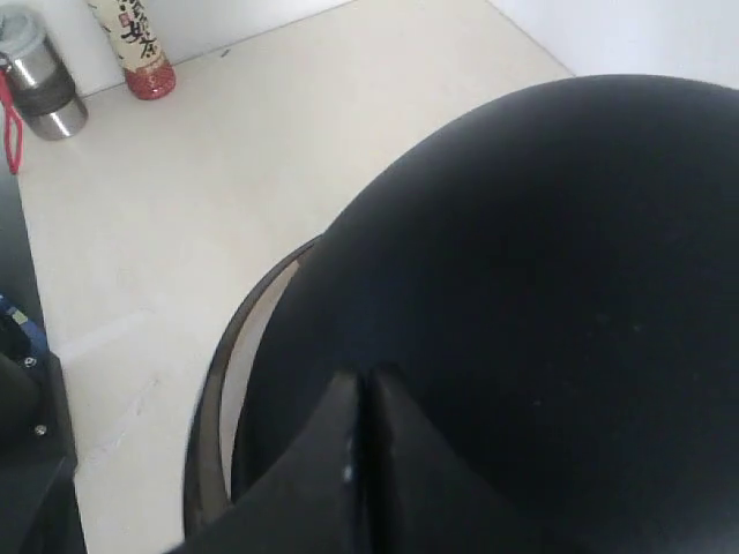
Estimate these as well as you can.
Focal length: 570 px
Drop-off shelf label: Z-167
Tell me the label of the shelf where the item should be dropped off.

The drop-off shelf label is Z-167.

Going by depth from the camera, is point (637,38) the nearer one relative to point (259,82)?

Yes

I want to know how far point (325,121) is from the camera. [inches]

30.3 inches

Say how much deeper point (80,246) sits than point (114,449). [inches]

5.6 inches

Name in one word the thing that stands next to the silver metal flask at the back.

Bottle

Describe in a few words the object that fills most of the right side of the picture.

A smooth black dome

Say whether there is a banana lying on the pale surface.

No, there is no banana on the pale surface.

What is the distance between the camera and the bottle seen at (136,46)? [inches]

29.0 inches

